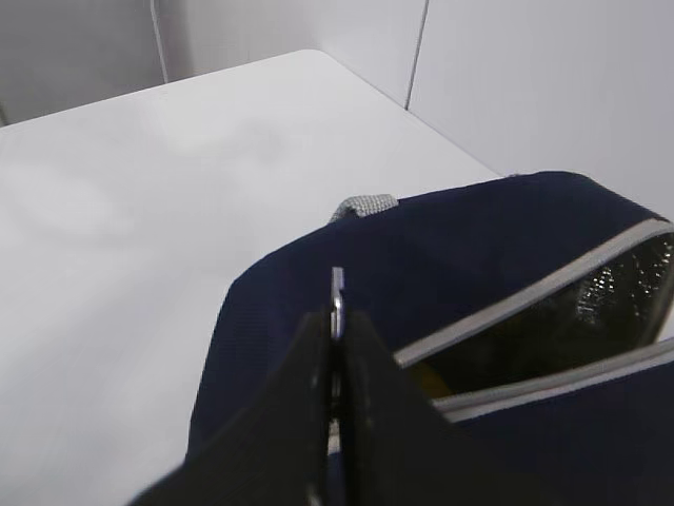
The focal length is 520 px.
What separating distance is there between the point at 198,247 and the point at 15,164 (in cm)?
26.2

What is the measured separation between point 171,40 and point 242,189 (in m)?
0.76

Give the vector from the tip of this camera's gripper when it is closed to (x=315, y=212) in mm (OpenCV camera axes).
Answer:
(-24, -48, 435)

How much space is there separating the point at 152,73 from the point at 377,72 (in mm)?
728

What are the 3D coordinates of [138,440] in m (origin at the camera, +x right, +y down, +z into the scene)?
(-0.141, 0.145, 0.366)

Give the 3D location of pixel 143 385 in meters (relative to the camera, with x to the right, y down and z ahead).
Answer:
(-0.149, 0.116, 0.397)

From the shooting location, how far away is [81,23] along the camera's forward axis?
1.02m

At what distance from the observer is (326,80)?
0.76 metres

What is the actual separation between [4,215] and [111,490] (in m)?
0.33

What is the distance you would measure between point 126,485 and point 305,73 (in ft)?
1.95

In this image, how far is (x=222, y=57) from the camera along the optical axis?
1015 mm

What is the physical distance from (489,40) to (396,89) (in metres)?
0.16

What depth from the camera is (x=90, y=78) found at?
3.604ft

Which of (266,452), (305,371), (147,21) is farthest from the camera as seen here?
(147,21)

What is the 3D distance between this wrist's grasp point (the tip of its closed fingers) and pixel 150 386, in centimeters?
32.3

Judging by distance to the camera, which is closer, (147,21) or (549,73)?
(549,73)

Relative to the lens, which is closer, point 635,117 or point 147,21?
point 635,117

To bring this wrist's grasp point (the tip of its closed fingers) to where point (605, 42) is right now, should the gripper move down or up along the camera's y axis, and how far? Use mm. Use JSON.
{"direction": "up", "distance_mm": 183}

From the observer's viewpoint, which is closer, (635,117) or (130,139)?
(635,117)

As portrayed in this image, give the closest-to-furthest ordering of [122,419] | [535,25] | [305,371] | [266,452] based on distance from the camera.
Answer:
1. [266,452]
2. [305,371]
3. [122,419]
4. [535,25]

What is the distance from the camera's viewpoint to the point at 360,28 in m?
0.67

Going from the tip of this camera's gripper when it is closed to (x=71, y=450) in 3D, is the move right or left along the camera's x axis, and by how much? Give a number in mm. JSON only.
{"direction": "left", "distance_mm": 184}

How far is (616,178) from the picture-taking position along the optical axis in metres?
0.47

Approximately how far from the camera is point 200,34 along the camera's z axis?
3.432 ft

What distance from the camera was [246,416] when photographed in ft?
0.25

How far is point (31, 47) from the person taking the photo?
3.205 feet

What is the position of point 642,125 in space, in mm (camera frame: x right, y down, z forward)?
(254, -89, 435)
